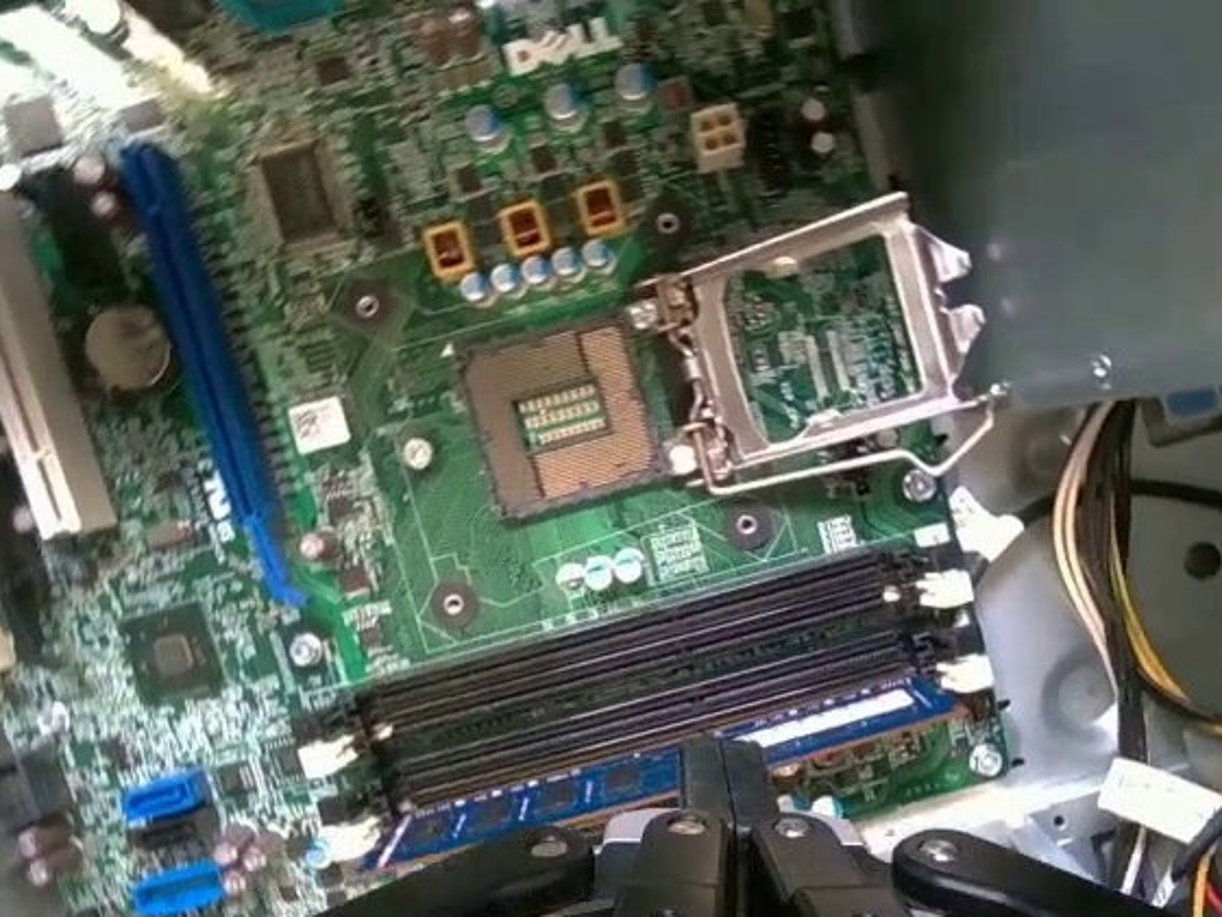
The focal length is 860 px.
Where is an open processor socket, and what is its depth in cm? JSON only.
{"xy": [560, 414], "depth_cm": 21.0}
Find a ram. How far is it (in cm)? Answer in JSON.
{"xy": [835, 724], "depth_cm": 18.9}
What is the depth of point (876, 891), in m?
0.10
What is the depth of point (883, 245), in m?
0.19
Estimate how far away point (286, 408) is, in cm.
21.0
